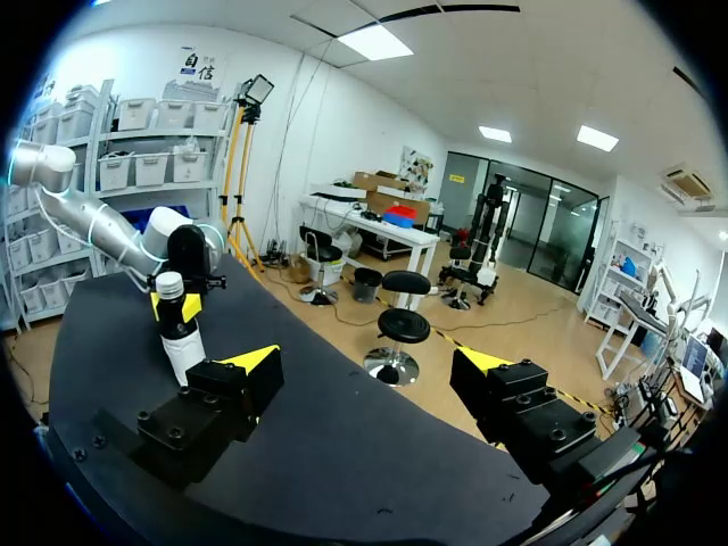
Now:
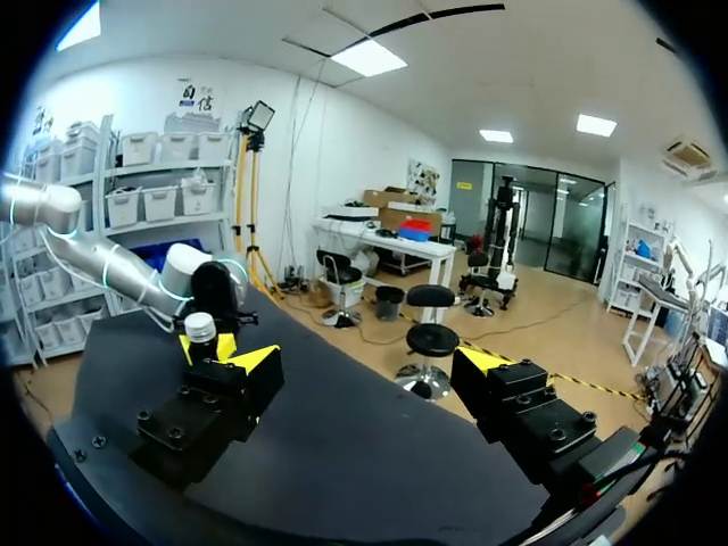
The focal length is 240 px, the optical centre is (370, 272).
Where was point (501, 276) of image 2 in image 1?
[481, 272]
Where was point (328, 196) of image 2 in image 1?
[318, 174]
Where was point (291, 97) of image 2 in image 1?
[293, 73]
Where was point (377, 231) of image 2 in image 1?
[362, 213]
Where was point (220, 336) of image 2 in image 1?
[187, 295]
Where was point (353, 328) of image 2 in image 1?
[328, 306]
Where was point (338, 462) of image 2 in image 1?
[287, 429]
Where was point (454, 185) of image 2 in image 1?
[447, 177]
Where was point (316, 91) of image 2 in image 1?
[319, 70]
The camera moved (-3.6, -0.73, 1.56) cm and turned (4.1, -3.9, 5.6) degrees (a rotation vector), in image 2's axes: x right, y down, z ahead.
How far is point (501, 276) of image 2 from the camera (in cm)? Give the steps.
In image 1: (481, 272)
Lens distortion: too large to triangulate
Depth: about 261.6 cm
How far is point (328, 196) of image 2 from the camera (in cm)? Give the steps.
In image 1: (318, 174)
Lens distortion: too large to triangulate
Depth: about 285.7 cm
